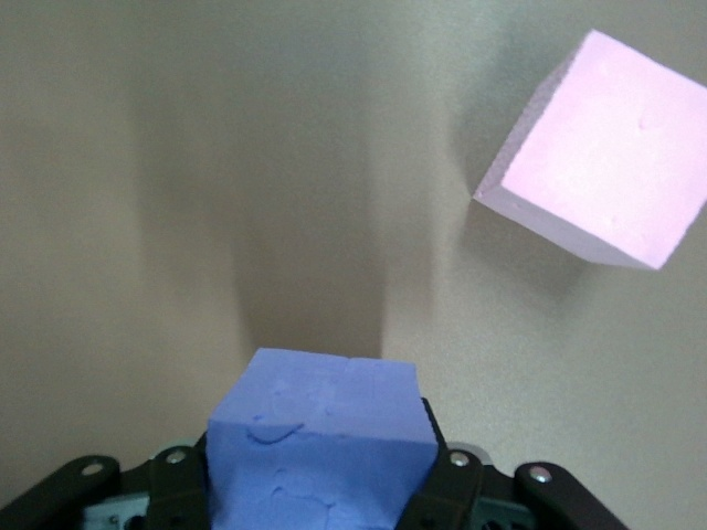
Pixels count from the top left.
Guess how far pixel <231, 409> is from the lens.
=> 12.0 centimetres
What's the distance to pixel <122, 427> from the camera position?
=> 23.3 centimetres
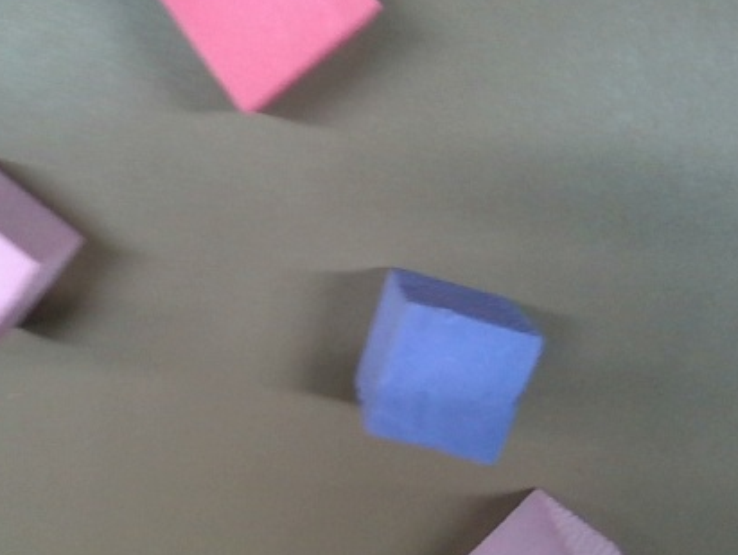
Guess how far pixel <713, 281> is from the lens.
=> 34.8 centimetres
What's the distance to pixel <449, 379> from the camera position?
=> 29.0 centimetres
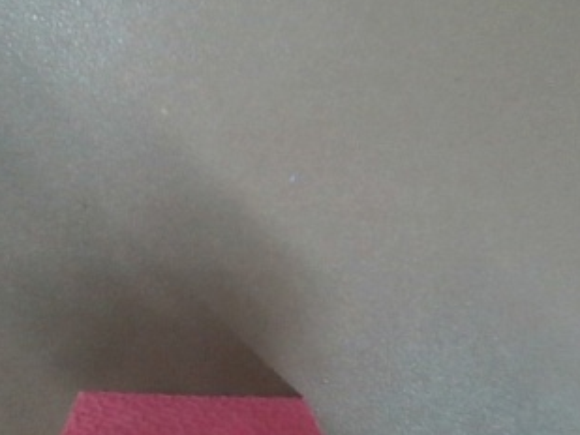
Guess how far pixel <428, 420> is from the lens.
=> 20.0 centimetres
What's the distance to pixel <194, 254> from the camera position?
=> 18.8 centimetres
